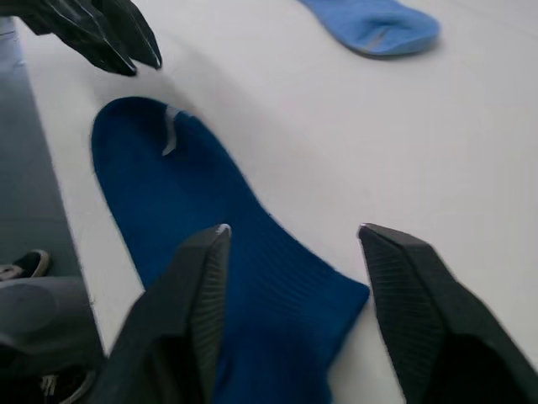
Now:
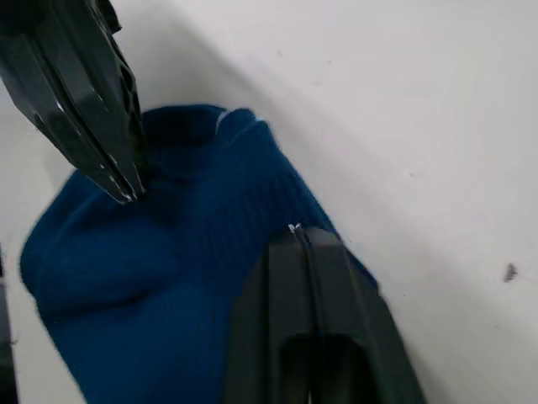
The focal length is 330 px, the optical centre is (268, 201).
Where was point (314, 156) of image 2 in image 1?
[305, 182]
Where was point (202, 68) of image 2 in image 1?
[222, 115]
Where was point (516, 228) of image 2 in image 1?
[431, 230]
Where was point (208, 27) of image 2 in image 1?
[226, 84]
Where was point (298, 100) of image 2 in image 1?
[294, 142]
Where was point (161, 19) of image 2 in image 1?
[189, 75]
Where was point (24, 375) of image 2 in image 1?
[106, 321]
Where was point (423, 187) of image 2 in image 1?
[375, 203]
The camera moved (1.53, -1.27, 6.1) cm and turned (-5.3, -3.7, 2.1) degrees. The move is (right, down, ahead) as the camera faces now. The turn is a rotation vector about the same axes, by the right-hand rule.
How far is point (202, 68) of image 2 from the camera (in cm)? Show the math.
Match in image 1: (222, 115)
Lens distortion: small
Without the rotation = (222, 115) rotated by (5.3, 3.7, -2.1) degrees = (239, 84)
Shift in x = 239 − 202 = 37 px
Pixels from centre = 239 − 268 = -29 px
Depth = (focal length × move right − pixels from centre × move ahead) ÷ shift = (330 × 1.53 − (-29) × 6.1) ÷ 37 = (504.9 − (-176.9)) ÷ 37 = 681.8 ÷ 37 = 18.4 cm
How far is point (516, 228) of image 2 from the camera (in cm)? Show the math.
Match in image 1: (431, 230)
Lens distortion: too large to triangulate
Depth ≈ 11.0 cm
